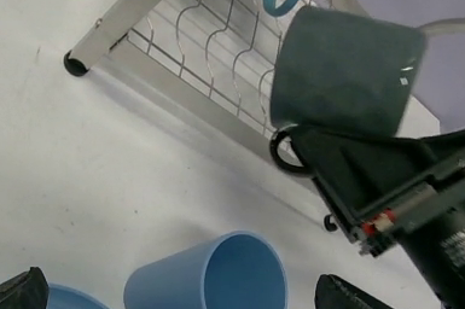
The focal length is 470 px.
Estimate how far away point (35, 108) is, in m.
0.401
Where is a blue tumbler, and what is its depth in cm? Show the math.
Position in the image: (218, 292)
Edges: (141, 268), (285, 301)
Size in the image = √((285 - 141)² + (301 - 268)²) = 148 px
Physical size ≈ 12.7 cm
Distance from the camera = focal length · physical size / size in the image = 470 · 12.7 / 148 = 40.3 cm
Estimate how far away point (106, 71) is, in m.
0.452
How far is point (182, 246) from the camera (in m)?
0.475
